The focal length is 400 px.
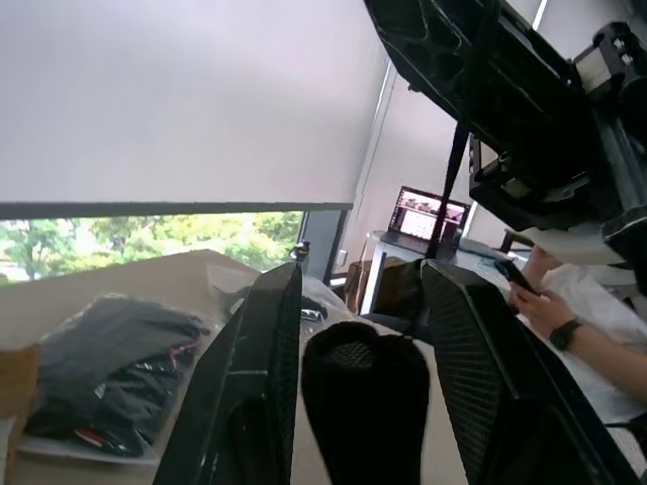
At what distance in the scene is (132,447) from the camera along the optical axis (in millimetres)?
262

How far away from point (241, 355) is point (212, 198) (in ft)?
2.830

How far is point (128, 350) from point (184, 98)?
569mm

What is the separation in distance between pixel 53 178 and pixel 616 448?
0.700 meters

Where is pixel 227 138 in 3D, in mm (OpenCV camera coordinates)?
(-211, -233, 867)

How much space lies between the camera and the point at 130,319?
361 millimetres

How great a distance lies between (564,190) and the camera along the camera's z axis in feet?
0.396

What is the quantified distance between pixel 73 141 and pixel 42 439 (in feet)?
1.613

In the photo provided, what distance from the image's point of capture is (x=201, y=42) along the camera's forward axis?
738mm

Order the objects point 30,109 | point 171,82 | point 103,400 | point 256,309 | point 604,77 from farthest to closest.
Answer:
point 171,82 → point 30,109 → point 103,400 → point 604,77 → point 256,309

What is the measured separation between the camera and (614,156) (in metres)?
0.102

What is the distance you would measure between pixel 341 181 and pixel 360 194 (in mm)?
150

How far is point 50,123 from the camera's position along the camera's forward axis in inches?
22.28

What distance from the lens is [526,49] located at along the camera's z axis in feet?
0.329

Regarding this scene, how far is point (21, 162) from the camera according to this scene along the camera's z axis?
0.545 m

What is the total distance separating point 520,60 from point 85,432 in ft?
1.008

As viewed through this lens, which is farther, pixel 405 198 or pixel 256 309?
pixel 405 198

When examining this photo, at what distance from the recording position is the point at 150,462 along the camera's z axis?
0.912ft

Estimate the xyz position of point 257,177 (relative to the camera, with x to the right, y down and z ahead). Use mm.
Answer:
(-166, -168, 982)

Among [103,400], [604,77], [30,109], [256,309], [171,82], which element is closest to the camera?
[256,309]

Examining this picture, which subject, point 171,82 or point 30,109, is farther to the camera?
point 171,82

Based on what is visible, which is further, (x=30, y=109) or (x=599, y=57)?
(x=30, y=109)

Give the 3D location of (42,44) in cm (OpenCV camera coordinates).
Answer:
(-38.6, -27.6, 53.8)
